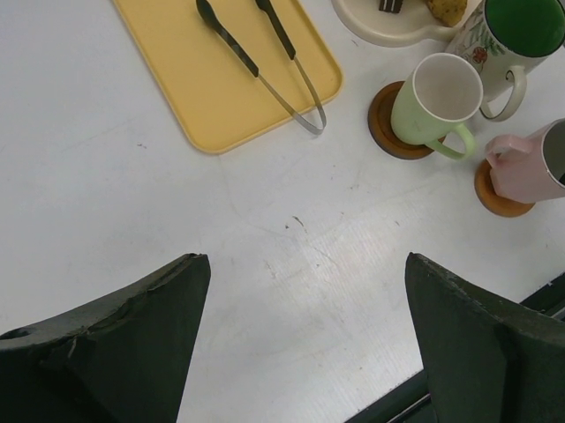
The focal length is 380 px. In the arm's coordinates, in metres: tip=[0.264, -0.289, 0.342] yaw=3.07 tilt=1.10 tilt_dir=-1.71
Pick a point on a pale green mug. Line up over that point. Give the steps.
Pale green mug: at (440, 96)
Where the gripper would land: (274, 288)
Error right in the image ≈ 0.191 m
Error up in the image ≈ 0.228 m
Image right, in the arm's axes = (cos(yaw), sin(yaw)) = (cos(3.07), sin(3.07)) = (-0.997, 0.072)
Image up, in the arm's axes = (-sin(yaw), cos(yaw)) = (-0.072, -0.997)
Move = error right × image right + error up × image up = 0.191 × (-0.997, 0.072) + 0.228 × (-0.072, -0.997) = (-0.207, -0.214) m
Goal = tip + move = (0.264, -0.289) + (-0.207, -0.214) = (0.057, -0.503) m
Length of the move = √((-0.207)² + (-0.214)²) = 0.298 m
Lined up already (within 0.02 m)? 0.298 ≥ 0.02, so no
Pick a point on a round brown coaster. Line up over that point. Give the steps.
Round brown coaster: at (502, 206)
Where the gripper would land: (274, 288)
Error right in the image ≈ 0.296 m
Error up in the image ≈ 0.107 m
Image right, in the arm's axes = (cos(yaw), sin(yaw)) = (cos(3.07), sin(3.07)) = (-0.997, 0.072)
Image up, in the arm's axes = (-sin(yaw), cos(yaw)) = (-0.072, -0.997)
Move = error right × image right + error up × image up = 0.296 × (-0.997, 0.072) + 0.107 × (-0.072, -0.997) = (-0.303, -0.085) m
Goal = tip + move = (0.264, -0.289) + (-0.303, -0.085) = (-0.039, -0.374) m
Length of the move = √((-0.303)² + (-0.085)²) = 0.315 m
Lined up already (within 0.02 m)? 0.315 ≥ 0.02, so no
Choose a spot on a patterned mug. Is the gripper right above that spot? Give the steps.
Patterned mug: at (513, 33)
Where the gripper would land: (274, 288)
Error right in the image ≈ 0.269 m
Error up in the image ≈ 0.294 m
Image right, in the arm's axes = (cos(yaw), sin(yaw)) = (cos(3.07), sin(3.07)) = (-0.997, 0.072)
Image up, in the arm's axes = (-sin(yaw), cos(yaw)) = (-0.072, -0.997)
Move = error right × image right + error up × image up = 0.269 × (-0.997, 0.072) + 0.294 × (-0.072, -0.997) = (-0.289, -0.274) m
Goal = tip + move = (0.264, -0.289) + (-0.289, -0.274) = (-0.025, -0.563) m
Length of the move = √((-0.289)² + (-0.274)²) = 0.398 m
Lined up (within 0.02 m)? 0.398 ≥ 0.02, so no
